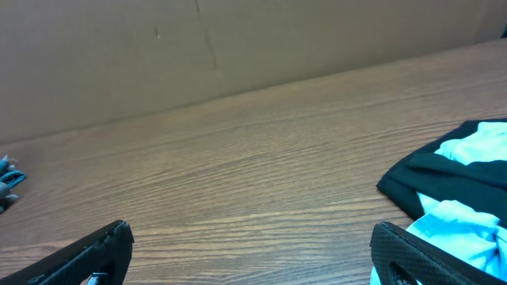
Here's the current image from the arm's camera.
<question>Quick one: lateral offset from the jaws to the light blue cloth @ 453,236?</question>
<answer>0.166 m right</answer>
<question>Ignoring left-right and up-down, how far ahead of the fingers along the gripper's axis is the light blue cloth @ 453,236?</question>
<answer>0.087 m</answer>
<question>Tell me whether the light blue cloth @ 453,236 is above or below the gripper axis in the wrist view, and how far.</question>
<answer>0.087 m down</answer>
